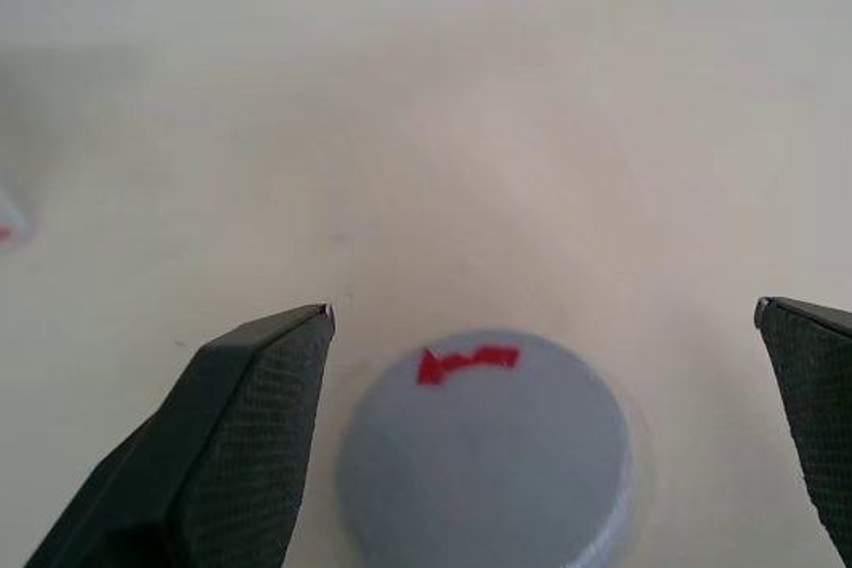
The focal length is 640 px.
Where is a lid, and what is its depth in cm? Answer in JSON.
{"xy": [485, 475], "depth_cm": 10.0}
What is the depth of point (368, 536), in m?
0.094
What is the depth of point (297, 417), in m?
0.084
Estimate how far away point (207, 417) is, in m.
0.063
